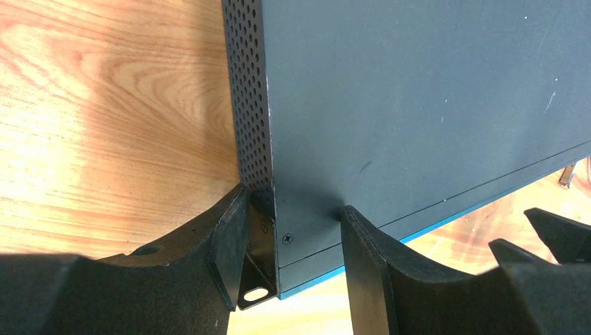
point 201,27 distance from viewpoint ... 5 inches.
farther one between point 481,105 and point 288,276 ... Point 481,105.
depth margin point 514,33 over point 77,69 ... 3 inches.
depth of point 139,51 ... 5 inches.
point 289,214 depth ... 5 inches.
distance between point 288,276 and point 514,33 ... 8 inches.
